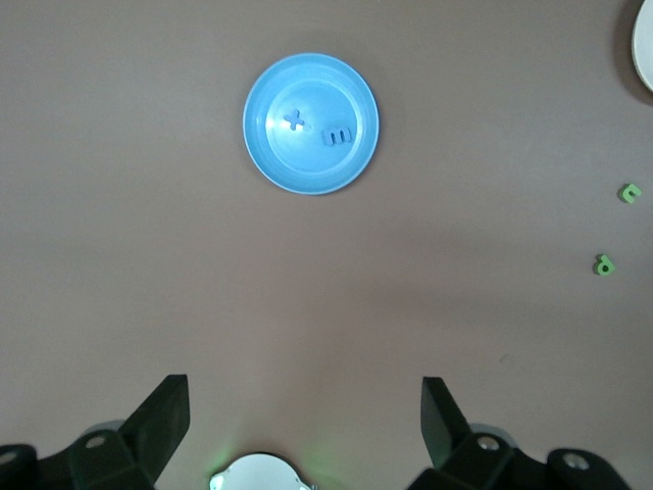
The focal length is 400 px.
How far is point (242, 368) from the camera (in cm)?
68.6
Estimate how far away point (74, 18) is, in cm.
57.7
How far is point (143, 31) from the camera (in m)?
0.579
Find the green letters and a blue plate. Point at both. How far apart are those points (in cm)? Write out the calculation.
Green letters: at (605, 265), depth ≈ 63.4 cm
Blue plate: at (305, 167), depth ≈ 60.7 cm
Difference across the image ≈ 50.7 cm
Depth difference = 63.4 - 60.7 = 2.7 cm
Total distance = √(difference across the image² + depth difference²) = √(50.7² + 2.7²) = 50.8 cm
